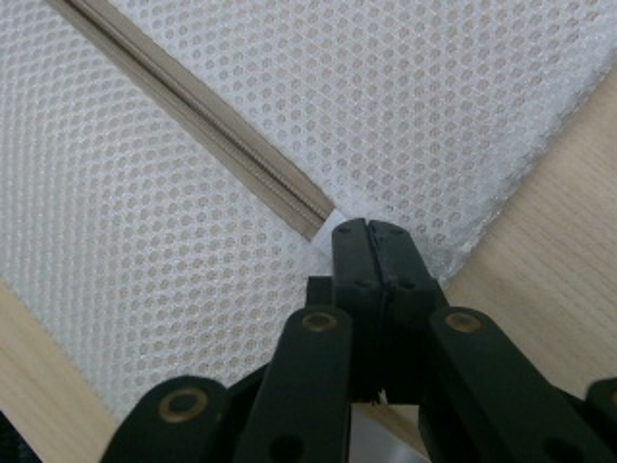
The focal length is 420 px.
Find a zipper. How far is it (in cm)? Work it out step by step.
Position in the image: (201, 124)
Edge pixels: (185, 130), (217, 94)
Span in the image = sqrt((217 - 185)**2 + (130 - 94)**2) = 48 px
True span ~ 1.5 cm
Distance from the camera = focal length * true span / span in the image = 420 * 1.5 / 48 = 13.1 cm
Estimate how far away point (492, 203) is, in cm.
10.9
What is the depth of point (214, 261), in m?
0.123
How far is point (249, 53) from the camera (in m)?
0.124
